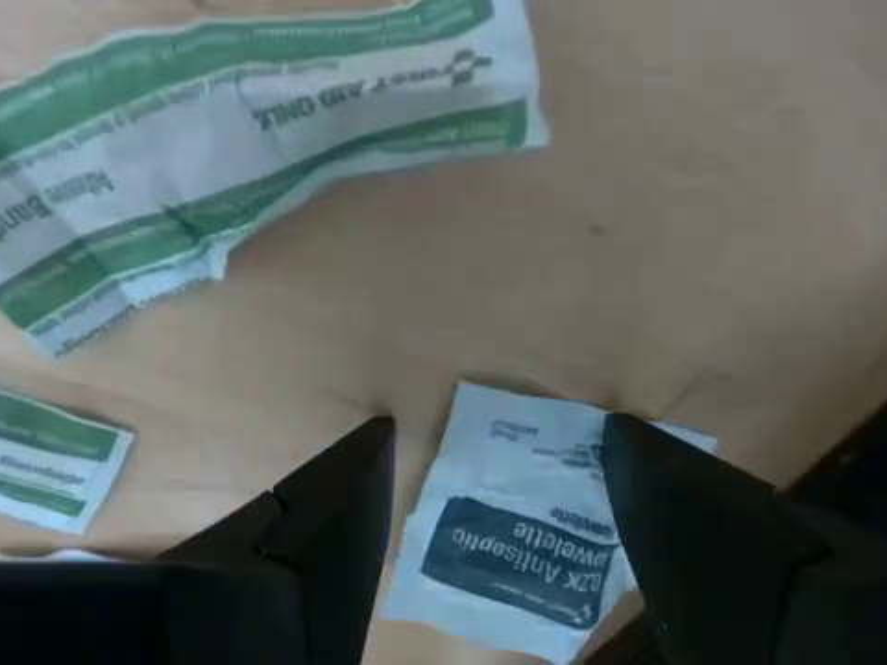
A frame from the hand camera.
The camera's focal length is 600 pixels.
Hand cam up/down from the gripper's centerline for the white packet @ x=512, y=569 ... Down
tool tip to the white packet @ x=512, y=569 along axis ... 1.2 centimetres
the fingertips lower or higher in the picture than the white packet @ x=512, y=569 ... Higher
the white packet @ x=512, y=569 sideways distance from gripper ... Right 0.6 centimetres
